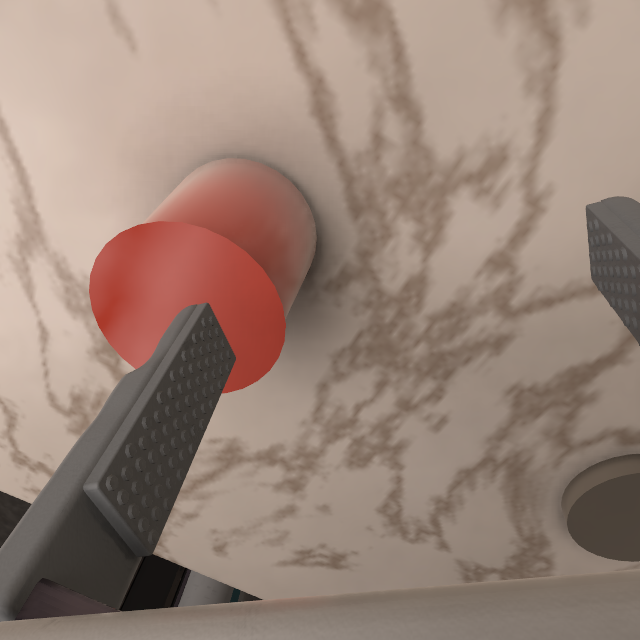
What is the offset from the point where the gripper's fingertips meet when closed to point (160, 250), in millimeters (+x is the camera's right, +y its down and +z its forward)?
(-78, -18, 43)

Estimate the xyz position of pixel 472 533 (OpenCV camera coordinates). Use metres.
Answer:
(0.115, 0.161, 0.384)

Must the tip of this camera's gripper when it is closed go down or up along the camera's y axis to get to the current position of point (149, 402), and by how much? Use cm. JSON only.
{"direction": "down", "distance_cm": 2.7}

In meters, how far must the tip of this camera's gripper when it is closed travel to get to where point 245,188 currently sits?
0.107

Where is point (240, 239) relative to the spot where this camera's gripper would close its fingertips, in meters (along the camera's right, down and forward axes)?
(-0.050, -0.023, 0.049)

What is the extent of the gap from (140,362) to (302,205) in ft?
0.349

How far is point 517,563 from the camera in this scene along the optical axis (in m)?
0.396

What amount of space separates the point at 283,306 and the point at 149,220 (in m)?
0.063

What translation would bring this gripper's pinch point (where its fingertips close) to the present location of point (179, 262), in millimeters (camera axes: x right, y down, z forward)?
(-72, -13, 45)

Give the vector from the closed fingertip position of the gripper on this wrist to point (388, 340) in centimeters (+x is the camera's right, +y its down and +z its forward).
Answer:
(2.1, 2.0, 15.7)

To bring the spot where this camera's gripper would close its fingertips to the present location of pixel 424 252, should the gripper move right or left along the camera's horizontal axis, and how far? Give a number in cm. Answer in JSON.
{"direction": "right", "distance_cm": 3.6}

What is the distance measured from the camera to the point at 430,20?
0.213m

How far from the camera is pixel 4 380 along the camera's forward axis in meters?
0.366

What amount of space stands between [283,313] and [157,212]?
6.8cm

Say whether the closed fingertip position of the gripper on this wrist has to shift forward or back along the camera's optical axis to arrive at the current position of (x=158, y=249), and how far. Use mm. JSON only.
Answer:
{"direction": "forward", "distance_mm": 43}

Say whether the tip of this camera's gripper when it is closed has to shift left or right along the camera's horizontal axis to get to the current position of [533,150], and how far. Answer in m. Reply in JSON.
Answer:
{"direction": "right", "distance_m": 0.079}

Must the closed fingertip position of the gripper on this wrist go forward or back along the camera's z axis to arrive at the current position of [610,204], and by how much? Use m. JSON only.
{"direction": "back", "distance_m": 0.025}

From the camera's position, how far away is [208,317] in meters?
0.151

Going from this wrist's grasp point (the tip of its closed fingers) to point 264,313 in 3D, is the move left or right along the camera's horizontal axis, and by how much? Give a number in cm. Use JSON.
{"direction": "left", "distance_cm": 4.1}

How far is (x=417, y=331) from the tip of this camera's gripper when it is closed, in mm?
156
